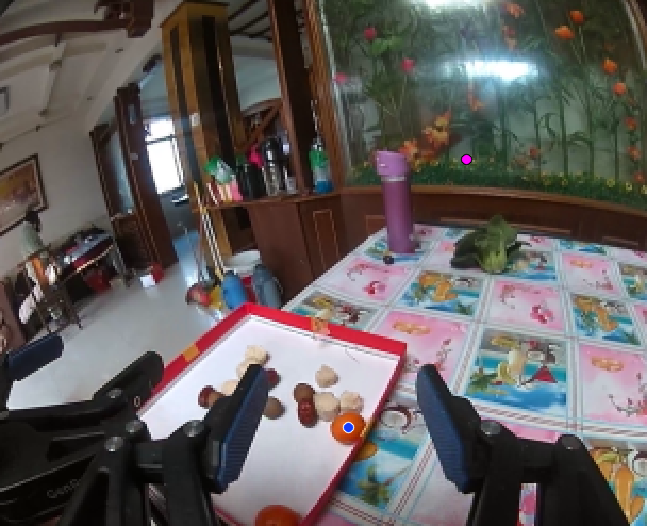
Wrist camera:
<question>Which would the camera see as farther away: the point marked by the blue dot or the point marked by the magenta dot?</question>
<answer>the point marked by the magenta dot</answer>
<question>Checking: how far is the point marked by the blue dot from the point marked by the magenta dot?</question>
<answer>1.39 m</answer>
